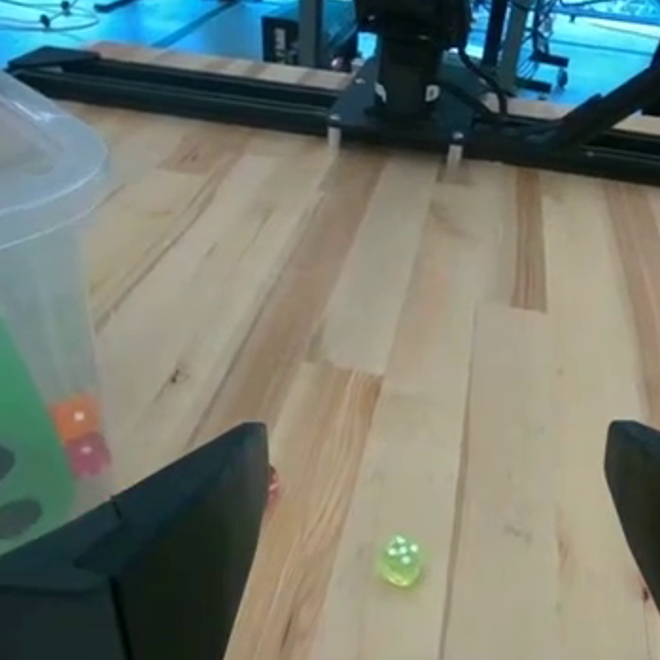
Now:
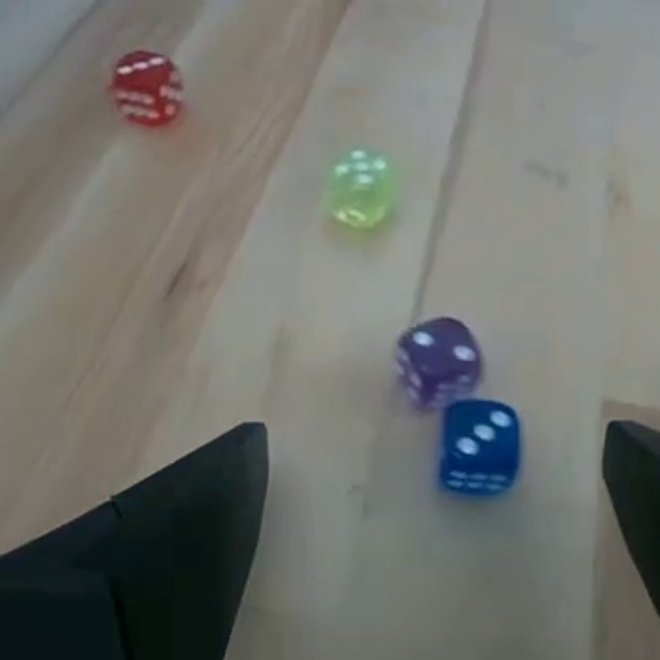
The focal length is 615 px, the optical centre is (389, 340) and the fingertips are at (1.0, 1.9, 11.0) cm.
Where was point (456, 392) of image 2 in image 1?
out of view
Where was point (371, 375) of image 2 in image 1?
out of view
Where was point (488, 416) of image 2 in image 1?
out of view
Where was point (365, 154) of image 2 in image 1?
[404, 540]
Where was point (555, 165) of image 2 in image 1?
[522, 526]
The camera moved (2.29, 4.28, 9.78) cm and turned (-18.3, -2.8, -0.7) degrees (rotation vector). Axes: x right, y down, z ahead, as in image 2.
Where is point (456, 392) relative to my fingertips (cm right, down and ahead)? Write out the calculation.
Match in image 1: out of view, so can't triangulate
Estimated depth ~ 11.8 cm
Right of the camera = (x - centre x) * depth / focal length = (456 - 389) * 11.8 / 615 = 1.3 cm
Down from the camera = (y - centre y) * depth / focal length = (392 - 340) * 11.8 / 615 = 1.0 cm
Offset = (right, down, depth) - fingertips = (1.3, 1.0, 11.8) - (1.0, 1.9, 11.0) = (0.3, -0.9, 0.8) cm
Between the fingers? maybe
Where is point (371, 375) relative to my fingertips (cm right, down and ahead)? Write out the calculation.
Match in image 1: out of view, so can't triangulate
Estimated depth ~ 12.9 cm
Right of the camera = (x - centre x) * depth / focal length = (371 - 389) * 12.9 / 615 = -0.4 cm
Down from the camera = (y - centre y) * depth / focal length = (375 - 340) * 12.9 / 615 = 0.7 cm
Offset = (right, down, depth) - fingertips = (-0.4, 0.7, 12.9) - (1.0, 1.9, 11.0) = (-1.4, -1.2, 1.9) cm
Between the fingers? no
